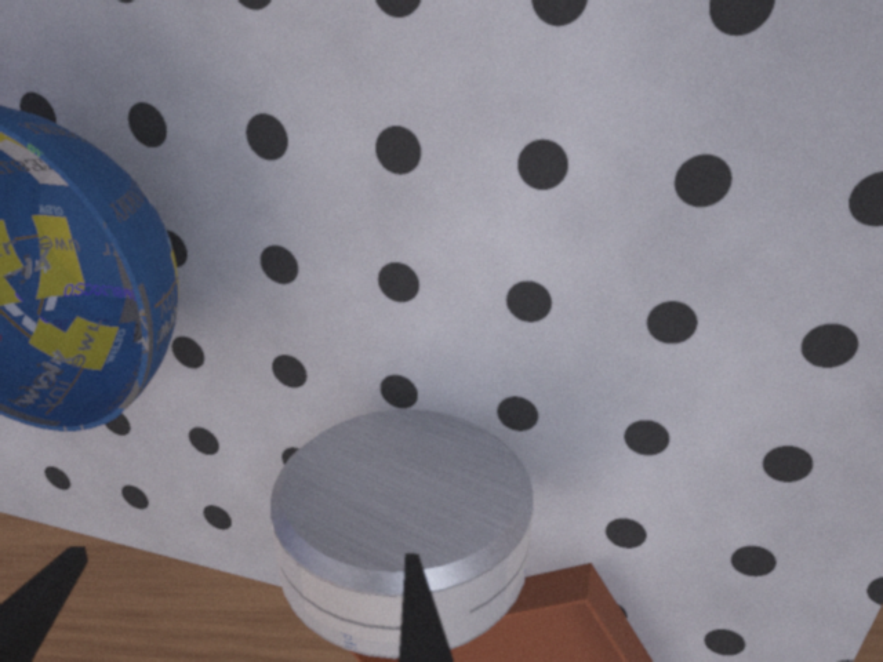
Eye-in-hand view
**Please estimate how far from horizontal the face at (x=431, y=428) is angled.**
roughly 90 deg

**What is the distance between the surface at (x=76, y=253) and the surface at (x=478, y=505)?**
roughly 0.182m

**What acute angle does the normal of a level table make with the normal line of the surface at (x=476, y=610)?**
roughly 49 deg

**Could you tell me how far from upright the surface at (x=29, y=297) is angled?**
roughly 42 deg

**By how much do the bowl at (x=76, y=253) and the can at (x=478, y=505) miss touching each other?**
roughly 0.052m

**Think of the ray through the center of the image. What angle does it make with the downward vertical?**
roughly 32 deg

